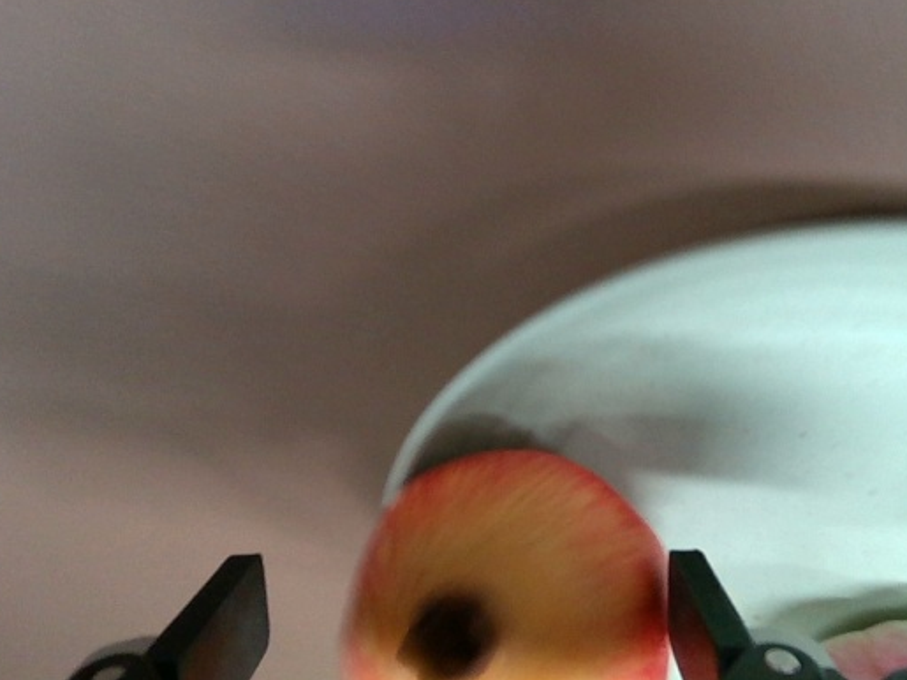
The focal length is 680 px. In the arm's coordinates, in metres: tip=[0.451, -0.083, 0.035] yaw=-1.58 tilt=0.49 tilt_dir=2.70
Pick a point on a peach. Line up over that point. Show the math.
Peach: at (879, 652)
Spot straight below the gripper: (468, 566)
Offset right in the image ≈ 0.102 m
Offset up in the image ≈ -0.024 m
Image right, in the arm's axes = (cos(yaw), sin(yaw)) = (cos(-1.58), sin(-1.58)) = (-0.009, -1.000)
Image up, in the arm's axes = (-sin(yaw), cos(yaw)) = (1.000, -0.009)
Move = offset right × image right + offset up × image up = 0.102 × (-0.009, -1.000) + (-0.024) × (1.000, -0.009) = (-0.025, -0.102) m
Goal = tip + move = (0.451, -0.083) + (-0.025, -0.102) = (0.426, -0.185) m
Length of the move = √((-0.025)² + (-0.102)²) = 0.105 m
Lined up before the move (within 0.02 m)? 0.105 ≥ 0.02, so no
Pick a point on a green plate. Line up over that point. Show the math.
Green plate: at (862, 367)
Spot straight below the gripper: (468, 566)
Offset right in the image ≈ 0.085 m
Offset up in the image ≈ 0.047 m
Image right, in the arm's axes = (cos(yaw), sin(yaw)) = (cos(-1.58), sin(-1.58)) = (-0.009, -1.000)
Image up, in the arm's axes = (-sin(yaw), cos(yaw)) = (1.000, -0.009)
Move = offset right × image right + offset up × image up = 0.085 × (-0.009, -1.000) + 0.047 × (1.000, -0.009) = (0.046, -0.085) m
Goal = tip + move = (0.451, -0.083) + (0.046, -0.085) = (0.497, -0.168) m
Length of the move = √(0.046² + (-0.085)²) = 0.097 m
Lined up before the move (within 0.02 m)? 0.097 ≥ 0.02, so no
